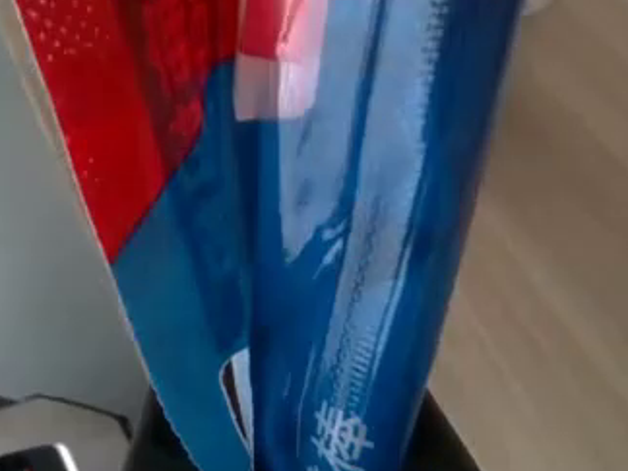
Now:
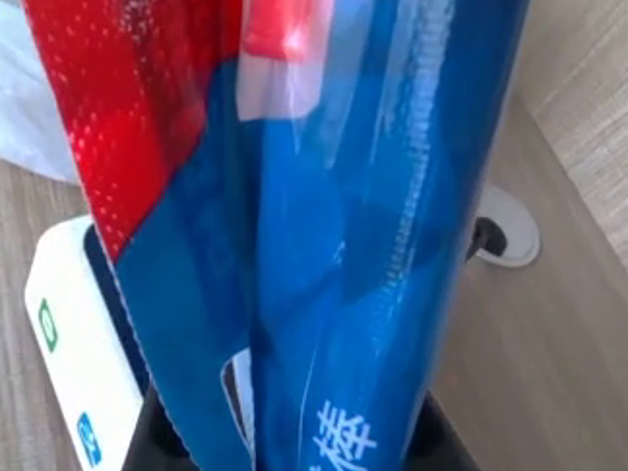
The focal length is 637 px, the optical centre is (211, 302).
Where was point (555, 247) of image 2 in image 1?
[555, 7]
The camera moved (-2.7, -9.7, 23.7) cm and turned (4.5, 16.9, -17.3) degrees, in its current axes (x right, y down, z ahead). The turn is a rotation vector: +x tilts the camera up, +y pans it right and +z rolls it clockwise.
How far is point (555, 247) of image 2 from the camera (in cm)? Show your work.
In image 1: (555, 7)
Lens distortion: small
Without the rotation = (555, 7) rotated by (-4.5, -16.9, 17.3) degrees = (390, 168)
Parallax in x = 390 - 555 = -165 px
Pixels from centre = 390 - 211 = 179 px
Depth = (focal length × move right - pixels from centre × move ahead) / parallax = (637 × (-2.7) - 179 × 23.7) / (-165) = (-1719.9 - 4242.3) / (-165) = -5962.2 / (-165) = 36.1 cm
